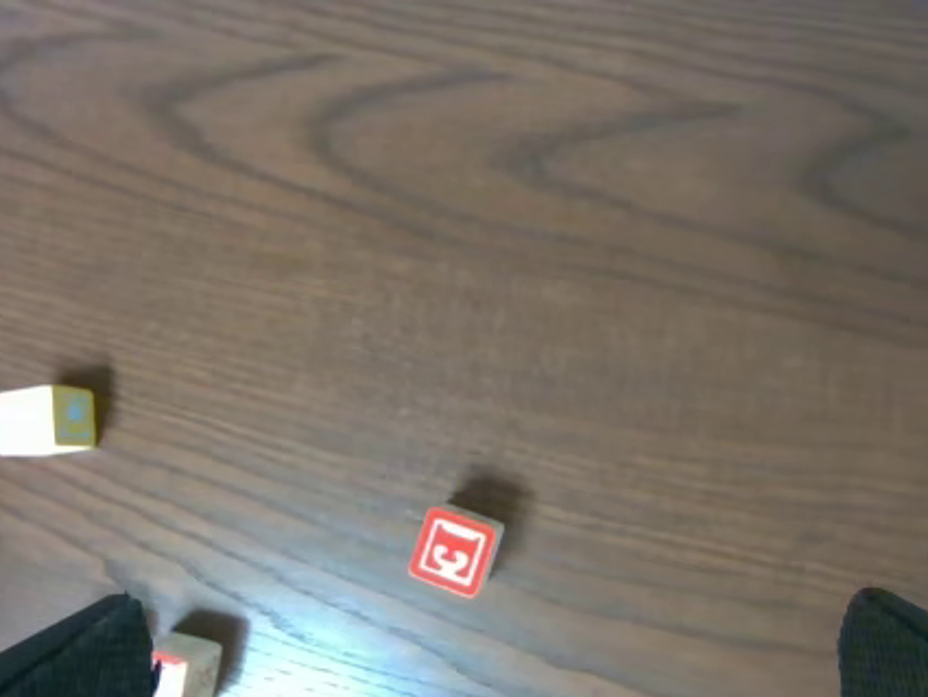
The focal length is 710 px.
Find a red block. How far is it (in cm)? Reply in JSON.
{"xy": [459, 536], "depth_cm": 29.4}
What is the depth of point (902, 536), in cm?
29.5
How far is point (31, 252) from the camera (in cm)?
37.7
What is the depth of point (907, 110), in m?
0.316
